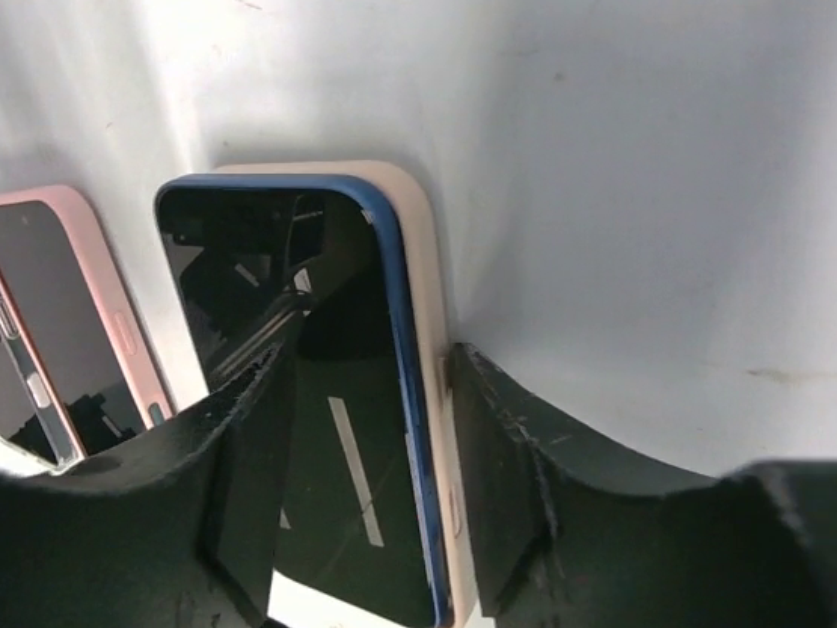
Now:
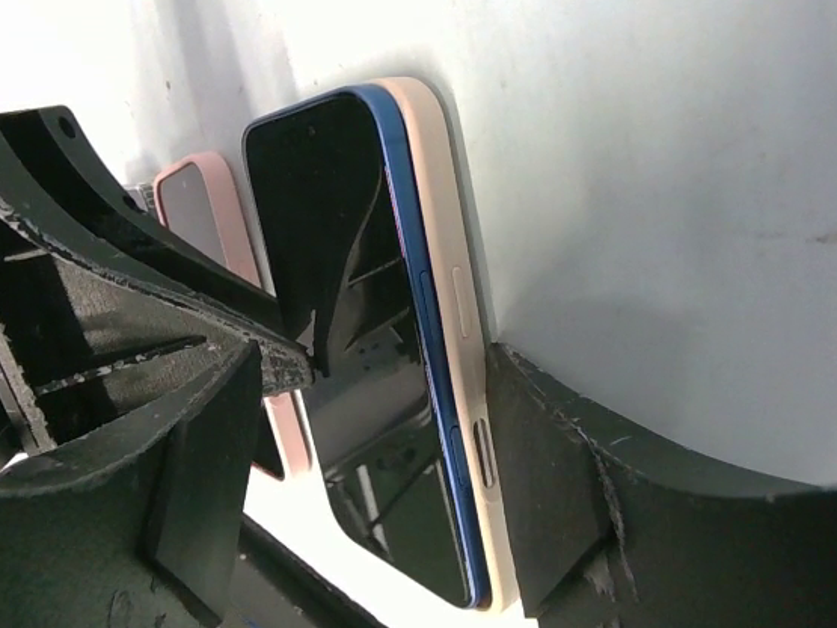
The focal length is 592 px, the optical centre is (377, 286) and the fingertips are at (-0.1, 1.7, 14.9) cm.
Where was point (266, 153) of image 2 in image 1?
[204, 224]
